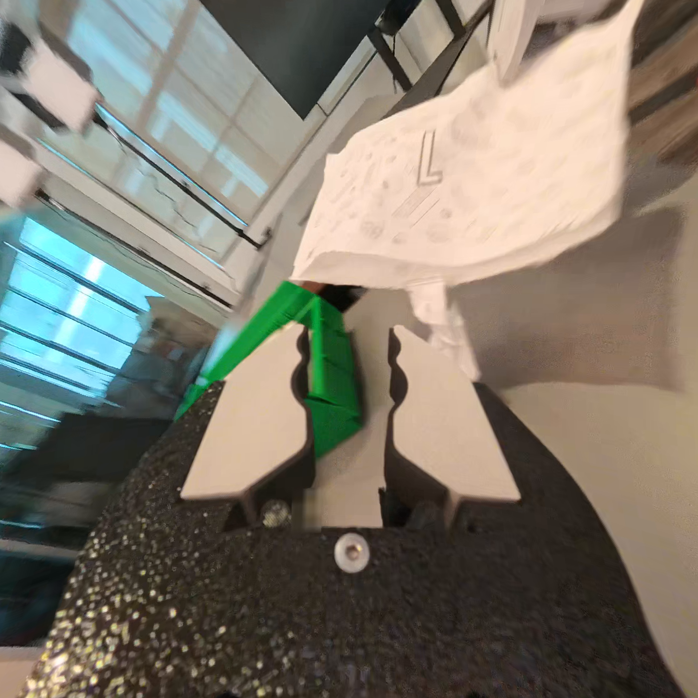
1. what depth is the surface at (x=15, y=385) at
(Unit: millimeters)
4480
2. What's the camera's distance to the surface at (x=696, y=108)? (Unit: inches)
38.3
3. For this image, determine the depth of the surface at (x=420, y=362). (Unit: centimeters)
10.3
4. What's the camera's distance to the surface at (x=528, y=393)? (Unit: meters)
0.218
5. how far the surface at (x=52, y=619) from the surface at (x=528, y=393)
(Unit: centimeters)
412.9
